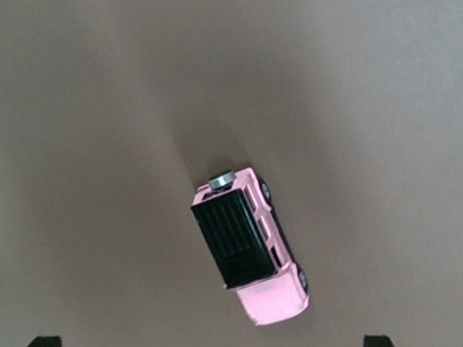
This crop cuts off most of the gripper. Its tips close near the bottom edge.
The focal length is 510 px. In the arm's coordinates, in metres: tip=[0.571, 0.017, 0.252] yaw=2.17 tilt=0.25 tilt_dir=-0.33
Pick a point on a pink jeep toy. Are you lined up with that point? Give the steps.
Pink jeep toy: pixel (237, 220)
Where the gripper would land: (296, 158)
Offset right in the image: about -0.038 m
Offset up in the image: about -0.036 m
Image right, in the arm's axes = (cos(yaw), sin(yaw)) = (cos(2.17), sin(2.17)) = (-0.564, 0.826)
Image up, in the arm's axes = (-sin(yaw), cos(yaw)) = (-0.826, -0.564)
Move = offset right * image right + offset up * image up = -0.038 * (-0.564, 0.826) + (-0.036) * (-0.826, -0.564) = (0.051, -0.011) m
New position = tip + move = (0.571, 0.017) + (0.051, -0.011) = (0.622, 0.006) m
Distance to move = sqrt(0.051^2 + (-0.011)^2) = 0.052 m
Lined up (within 0.02 m)? 0.052 >= 0.02, so no
